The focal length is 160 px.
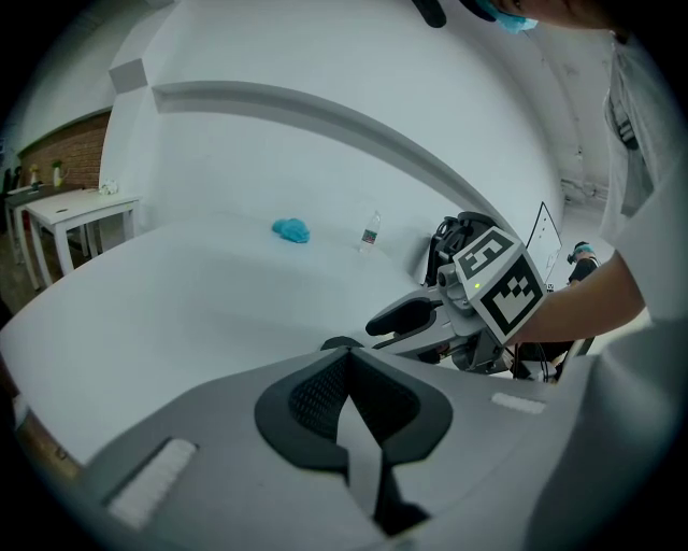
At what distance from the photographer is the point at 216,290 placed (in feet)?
0.794

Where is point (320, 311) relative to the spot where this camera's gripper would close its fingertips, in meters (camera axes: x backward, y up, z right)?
(-0.195, -0.020, -0.059)

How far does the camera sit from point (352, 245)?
0.901m

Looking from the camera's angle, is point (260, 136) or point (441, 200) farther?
point (441, 200)

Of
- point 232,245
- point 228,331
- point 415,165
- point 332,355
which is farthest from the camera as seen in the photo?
point 415,165

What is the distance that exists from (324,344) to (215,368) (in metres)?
0.139

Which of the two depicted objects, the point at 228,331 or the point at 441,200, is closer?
the point at 228,331

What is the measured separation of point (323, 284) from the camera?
0.402m

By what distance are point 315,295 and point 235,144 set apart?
101.0 cm

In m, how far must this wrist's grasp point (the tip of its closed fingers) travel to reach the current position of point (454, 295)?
0.112

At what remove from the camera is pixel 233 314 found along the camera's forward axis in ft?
0.708

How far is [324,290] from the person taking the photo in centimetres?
38.0

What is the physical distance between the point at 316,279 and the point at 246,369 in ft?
0.922

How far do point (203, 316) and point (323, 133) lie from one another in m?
1.029

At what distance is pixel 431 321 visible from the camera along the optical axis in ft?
0.519

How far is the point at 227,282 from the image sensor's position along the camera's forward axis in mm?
272

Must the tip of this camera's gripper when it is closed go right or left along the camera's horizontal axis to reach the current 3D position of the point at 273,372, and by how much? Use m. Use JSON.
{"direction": "left", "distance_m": 0.044}

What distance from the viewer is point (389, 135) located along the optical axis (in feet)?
2.513

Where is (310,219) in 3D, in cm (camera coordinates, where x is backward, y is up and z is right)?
(-93.7, 33.0, -22.4)

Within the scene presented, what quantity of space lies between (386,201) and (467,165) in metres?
0.677

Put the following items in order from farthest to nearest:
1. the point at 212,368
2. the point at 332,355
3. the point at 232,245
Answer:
1. the point at 232,245
2. the point at 212,368
3. the point at 332,355

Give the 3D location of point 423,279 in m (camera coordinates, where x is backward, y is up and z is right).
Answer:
(-1.337, -0.049, 0.658)

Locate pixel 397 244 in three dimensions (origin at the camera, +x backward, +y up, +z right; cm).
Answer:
(-114.0, 20.9, 36.1)

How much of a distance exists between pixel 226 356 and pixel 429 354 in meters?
0.229

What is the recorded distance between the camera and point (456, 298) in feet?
0.471

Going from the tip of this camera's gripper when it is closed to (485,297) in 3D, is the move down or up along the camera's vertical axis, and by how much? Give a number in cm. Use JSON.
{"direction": "up", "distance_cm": 3.5}
